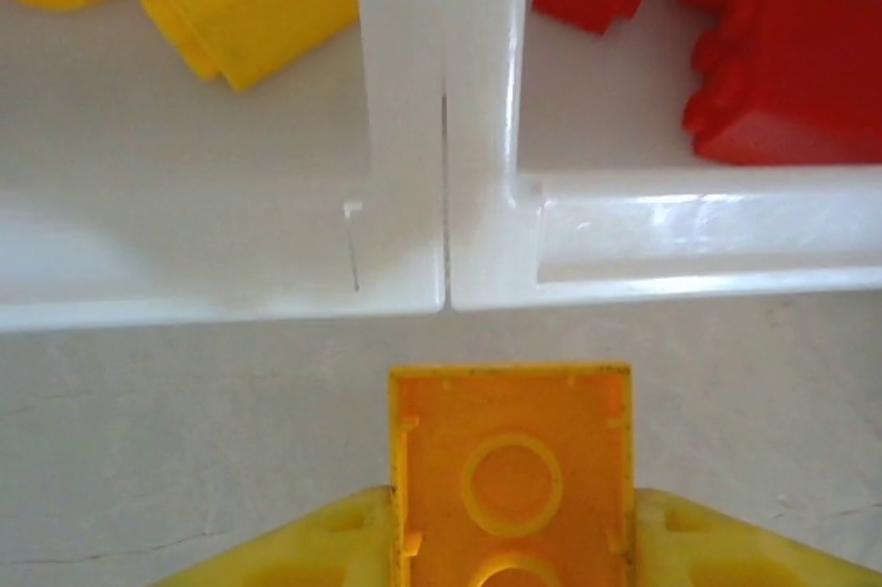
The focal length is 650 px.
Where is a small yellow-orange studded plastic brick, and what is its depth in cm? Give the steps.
Location: (513, 462)
Endpoints: (395, 524), (631, 520)
Apparent size = √((631 − 395)² + (524 − 520)²) = 236 px
Real size ≈ 2.9 cm
Distance from the camera = focal length × real size ÷ apparent size = 650 × 2.9 ÷ 236 = 8.0 cm
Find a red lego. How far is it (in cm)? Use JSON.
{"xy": [818, 68], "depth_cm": 13.2}
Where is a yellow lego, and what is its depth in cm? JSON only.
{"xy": [513, 558], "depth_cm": 7.7}
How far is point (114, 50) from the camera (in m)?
0.148
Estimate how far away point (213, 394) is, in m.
0.143
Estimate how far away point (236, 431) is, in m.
0.142
